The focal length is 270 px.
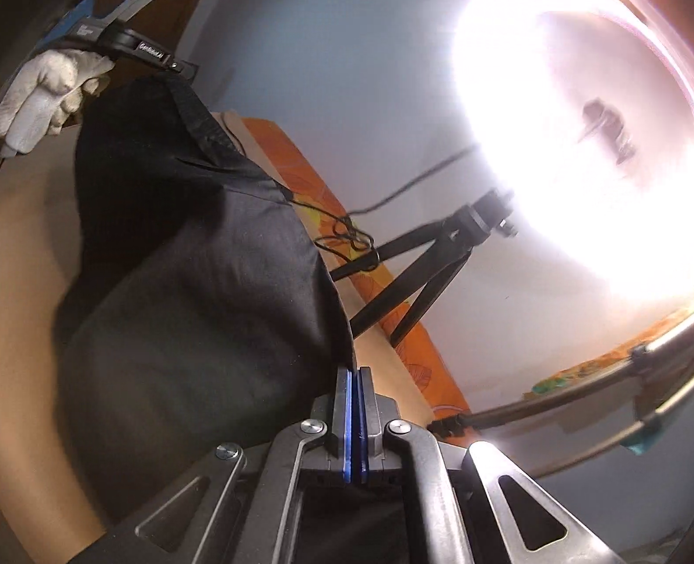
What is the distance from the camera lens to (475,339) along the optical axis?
36.1 centimetres

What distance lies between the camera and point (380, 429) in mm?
72

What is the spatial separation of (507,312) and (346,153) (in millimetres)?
364

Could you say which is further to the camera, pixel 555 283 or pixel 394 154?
pixel 394 154

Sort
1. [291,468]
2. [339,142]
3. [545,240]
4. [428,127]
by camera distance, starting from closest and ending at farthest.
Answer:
[291,468]
[545,240]
[428,127]
[339,142]

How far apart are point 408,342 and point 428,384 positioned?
6.8cm

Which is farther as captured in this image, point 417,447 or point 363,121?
point 363,121

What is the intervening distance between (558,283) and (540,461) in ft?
0.940

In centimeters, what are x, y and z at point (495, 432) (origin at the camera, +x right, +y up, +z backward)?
(23.6, -23.5, -33.7)

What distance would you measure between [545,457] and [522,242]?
33.5 cm

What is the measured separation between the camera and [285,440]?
0.066m

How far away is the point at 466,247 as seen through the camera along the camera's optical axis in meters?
0.202

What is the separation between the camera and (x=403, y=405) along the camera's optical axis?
30.4cm

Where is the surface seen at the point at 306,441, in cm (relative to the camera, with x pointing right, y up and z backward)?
(-1.1, -4.4, -6.6)

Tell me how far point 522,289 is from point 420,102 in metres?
0.304

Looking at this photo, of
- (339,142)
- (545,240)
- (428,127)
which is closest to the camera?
(545,240)

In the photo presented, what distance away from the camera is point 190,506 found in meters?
0.039

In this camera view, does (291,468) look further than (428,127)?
No

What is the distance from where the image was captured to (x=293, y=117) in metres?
0.511

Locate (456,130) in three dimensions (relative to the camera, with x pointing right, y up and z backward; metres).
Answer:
(0.148, 0.211, -0.314)

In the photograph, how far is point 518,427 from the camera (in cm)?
31.1

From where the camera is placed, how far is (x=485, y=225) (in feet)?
0.629

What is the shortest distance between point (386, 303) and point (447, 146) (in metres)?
0.248
